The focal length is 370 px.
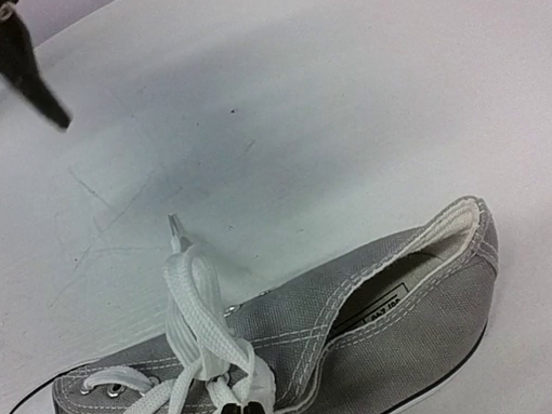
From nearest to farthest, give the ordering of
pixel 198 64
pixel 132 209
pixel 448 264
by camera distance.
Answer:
pixel 448 264
pixel 132 209
pixel 198 64

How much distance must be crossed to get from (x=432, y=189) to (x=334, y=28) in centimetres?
17.5

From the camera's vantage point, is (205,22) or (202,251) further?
(205,22)

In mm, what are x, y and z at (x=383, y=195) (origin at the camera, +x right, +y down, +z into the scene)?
(61, -7, 206)

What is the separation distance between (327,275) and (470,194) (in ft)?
0.38

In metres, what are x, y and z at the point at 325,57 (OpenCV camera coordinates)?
(0.040, -0.117, 0.276)

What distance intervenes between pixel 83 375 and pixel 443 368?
5.96 inches

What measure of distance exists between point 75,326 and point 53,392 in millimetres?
70

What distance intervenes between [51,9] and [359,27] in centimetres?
43.6

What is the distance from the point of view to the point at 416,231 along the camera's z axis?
0.13 metres

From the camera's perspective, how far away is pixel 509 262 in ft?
0.56

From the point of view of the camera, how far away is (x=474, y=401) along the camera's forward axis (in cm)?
14.1

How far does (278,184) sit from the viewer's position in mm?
223

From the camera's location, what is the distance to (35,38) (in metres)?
0.44

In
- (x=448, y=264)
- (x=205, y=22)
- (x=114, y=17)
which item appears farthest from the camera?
(x=114, y=17)

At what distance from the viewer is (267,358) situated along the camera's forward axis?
0.398ft

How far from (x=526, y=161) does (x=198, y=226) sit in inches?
8.21

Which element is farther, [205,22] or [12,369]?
[205,22]

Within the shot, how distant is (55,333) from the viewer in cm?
19.9

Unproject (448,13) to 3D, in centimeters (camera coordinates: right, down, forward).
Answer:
(15.8, -17.6, 28.5)

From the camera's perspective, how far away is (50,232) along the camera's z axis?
24.2 centimetres

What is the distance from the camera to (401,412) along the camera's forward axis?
14.7 cm

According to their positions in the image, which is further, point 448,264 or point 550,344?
point 550,344
